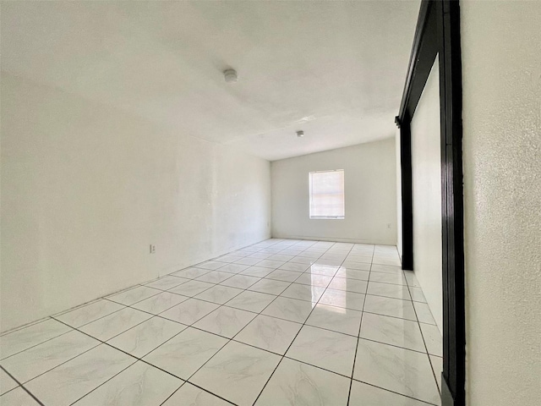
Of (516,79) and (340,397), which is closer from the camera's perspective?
(516,79)

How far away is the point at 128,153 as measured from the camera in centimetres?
271

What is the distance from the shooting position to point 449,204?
0.91 meters

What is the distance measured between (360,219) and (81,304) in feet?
17.0

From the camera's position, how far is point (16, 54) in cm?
161

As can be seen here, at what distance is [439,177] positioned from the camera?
162 cm

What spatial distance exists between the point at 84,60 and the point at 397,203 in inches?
188

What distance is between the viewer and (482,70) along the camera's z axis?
73 centimetres

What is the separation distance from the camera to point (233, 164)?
474 centimetres

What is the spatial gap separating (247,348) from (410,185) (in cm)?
291

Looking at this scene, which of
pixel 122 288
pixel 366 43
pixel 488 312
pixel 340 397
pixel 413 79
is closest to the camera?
pixel 488 312

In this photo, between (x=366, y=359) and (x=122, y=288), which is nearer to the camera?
(x=366, y=359)

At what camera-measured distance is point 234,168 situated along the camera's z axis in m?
4.77

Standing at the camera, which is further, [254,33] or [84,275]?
[84,275]

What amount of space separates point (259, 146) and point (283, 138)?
706 millimetres

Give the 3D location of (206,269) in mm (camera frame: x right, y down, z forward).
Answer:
(-1028, 1068, 3424)

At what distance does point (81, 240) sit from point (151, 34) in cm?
210

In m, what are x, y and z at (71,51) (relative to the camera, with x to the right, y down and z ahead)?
(-1.52, -1.16, 1.62)

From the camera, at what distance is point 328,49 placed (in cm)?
175

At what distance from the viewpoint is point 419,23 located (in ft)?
4.70

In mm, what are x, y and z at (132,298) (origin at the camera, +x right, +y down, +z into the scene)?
(-1542, 1061, 2373)

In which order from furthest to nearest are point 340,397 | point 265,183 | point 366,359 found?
1. point 265,183
2. point 366,359
3. point 340,397

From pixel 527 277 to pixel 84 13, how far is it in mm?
2407
